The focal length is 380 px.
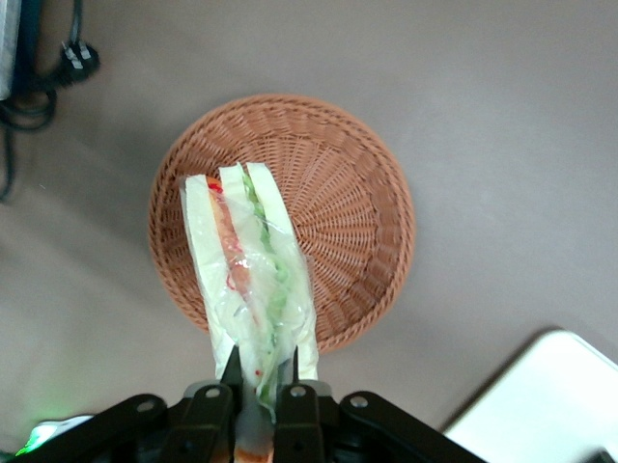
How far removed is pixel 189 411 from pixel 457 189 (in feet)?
1.33

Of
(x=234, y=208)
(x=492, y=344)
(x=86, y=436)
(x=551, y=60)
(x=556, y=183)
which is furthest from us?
(x=492, y=344)

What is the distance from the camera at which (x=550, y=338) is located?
0.47 m

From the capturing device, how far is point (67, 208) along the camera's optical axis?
47.3 cm

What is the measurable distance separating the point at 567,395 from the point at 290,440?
1.804 feet

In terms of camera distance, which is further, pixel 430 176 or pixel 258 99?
pixel 430 176

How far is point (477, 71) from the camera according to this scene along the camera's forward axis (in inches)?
16.11

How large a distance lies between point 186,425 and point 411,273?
403 millimetres

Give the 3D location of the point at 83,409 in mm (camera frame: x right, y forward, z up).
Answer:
(-331, 540, -251)

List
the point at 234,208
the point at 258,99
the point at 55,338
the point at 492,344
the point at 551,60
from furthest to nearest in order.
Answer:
the point at 55,338
the point at 492,344
the point at 551,60
the point at 258,99
the point at 234,208

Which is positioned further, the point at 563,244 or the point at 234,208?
the point at 563,244

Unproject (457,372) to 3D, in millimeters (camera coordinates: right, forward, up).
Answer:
(192, 492, -180)

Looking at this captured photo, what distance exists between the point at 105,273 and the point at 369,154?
1.217 feet

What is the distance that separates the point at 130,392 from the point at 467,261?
0.49 meters

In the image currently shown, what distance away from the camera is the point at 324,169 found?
0.43m

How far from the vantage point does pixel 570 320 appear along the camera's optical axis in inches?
18.36

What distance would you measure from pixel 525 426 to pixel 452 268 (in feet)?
0.82

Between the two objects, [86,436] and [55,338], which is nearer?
[86,436]

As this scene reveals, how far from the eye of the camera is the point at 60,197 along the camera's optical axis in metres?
0.47

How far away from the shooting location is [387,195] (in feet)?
1.33

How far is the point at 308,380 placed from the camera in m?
0.13

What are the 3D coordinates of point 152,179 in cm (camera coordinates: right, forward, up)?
(-19.6, 45.8, 6.9)

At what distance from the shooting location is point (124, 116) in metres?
0.44
